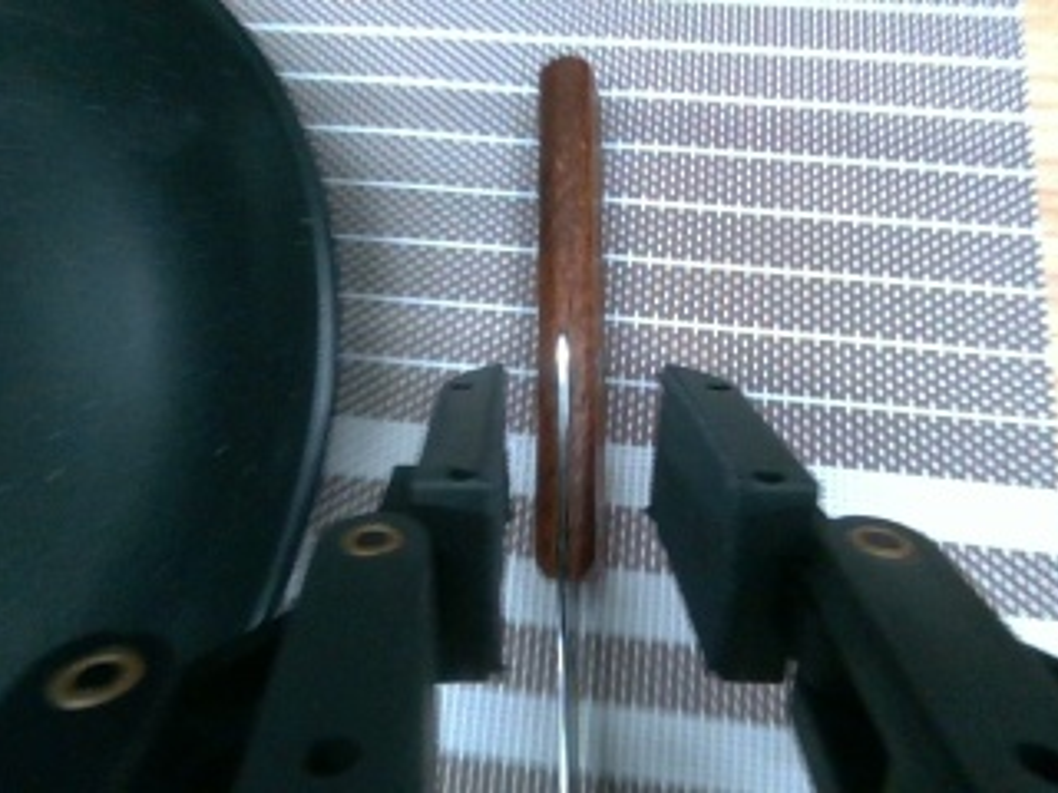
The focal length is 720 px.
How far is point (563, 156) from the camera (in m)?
0.14
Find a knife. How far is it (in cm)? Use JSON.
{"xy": [567, 279], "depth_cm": 12.5}
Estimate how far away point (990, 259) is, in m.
0.14
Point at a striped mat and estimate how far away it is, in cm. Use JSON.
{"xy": [841, 216], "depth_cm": 14.1}
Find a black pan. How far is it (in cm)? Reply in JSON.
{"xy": [44, 332], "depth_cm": 13.8}
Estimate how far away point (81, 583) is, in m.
0.12
